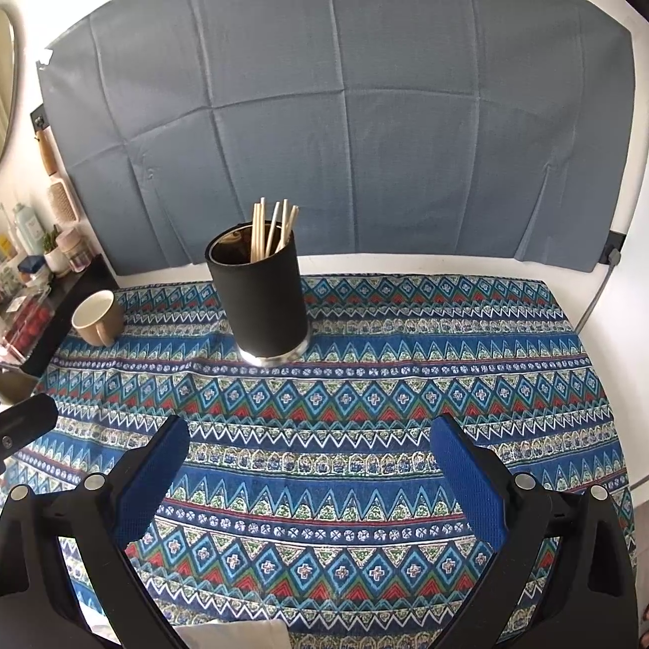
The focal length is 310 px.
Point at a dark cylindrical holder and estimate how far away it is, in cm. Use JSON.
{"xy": [260, 296], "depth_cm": 33.9}
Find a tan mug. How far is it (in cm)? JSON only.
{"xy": [105, 330], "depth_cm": 43.4}
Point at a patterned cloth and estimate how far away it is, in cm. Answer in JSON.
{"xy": [310, 507], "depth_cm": 28.2}
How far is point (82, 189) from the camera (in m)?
0.48
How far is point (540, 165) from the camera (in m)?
0.35
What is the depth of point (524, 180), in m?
0.38
